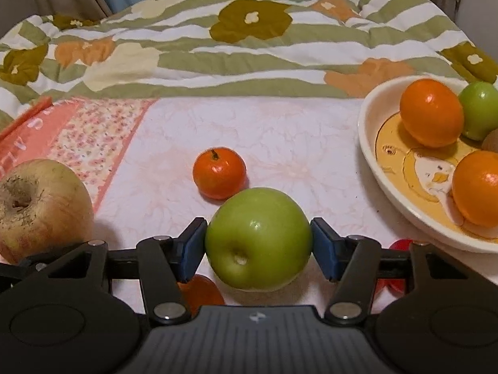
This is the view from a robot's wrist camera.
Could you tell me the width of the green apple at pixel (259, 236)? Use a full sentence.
To grasp the green apple at pixel (259, 236), the gripper must open about 4.7 cm.
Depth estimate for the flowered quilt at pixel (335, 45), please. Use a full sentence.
By my estimate, the flowered quilt at pixel (335, 45) is 71.9 cm from the camera.
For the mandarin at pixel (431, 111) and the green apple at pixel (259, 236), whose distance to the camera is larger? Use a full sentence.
Between the mandarin at pixel (431, 111) and the green apple at pixel (259, 236), the one lying at greater depth is the mandarin.
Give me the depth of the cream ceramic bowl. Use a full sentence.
In camera coordinates, the cream ceramic bowl has a depth of 25.1 cm.
